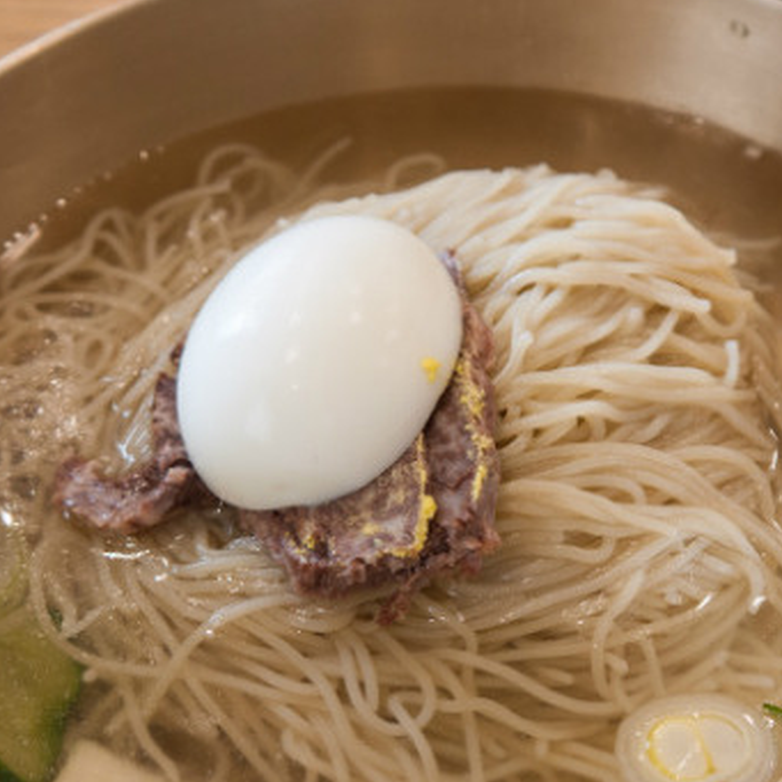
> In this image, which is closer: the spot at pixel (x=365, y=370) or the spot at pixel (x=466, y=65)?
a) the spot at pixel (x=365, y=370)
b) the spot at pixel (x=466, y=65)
a
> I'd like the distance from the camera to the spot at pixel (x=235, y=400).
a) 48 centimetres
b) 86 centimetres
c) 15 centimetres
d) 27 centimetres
d
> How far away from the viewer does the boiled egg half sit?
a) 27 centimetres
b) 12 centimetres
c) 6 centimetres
a
